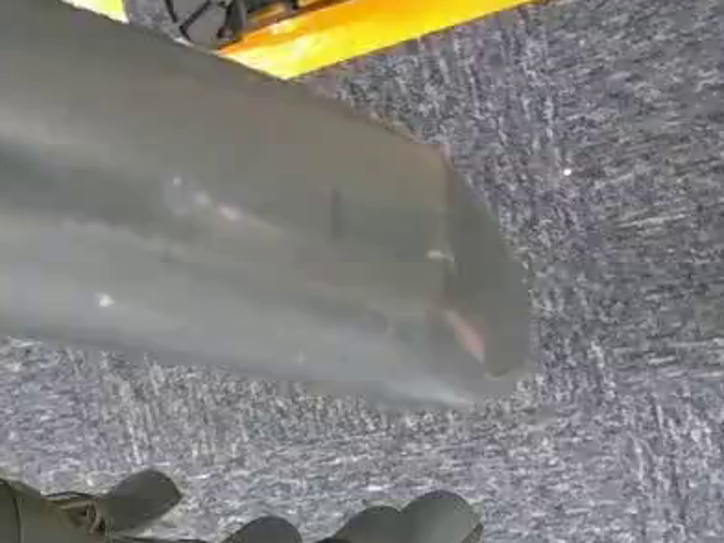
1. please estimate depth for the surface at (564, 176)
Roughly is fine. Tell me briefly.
Somewhere near 628 mm.
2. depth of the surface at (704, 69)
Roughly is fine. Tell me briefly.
Close to 598 mm.
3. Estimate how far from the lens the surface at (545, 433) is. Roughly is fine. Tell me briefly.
Estimated at 651 mm.
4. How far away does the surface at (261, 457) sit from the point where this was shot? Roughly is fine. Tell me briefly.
I'd estimate 715 mm.
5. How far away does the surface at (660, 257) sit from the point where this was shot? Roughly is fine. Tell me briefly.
Around 618 mm.
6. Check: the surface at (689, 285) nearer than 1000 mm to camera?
Yes.
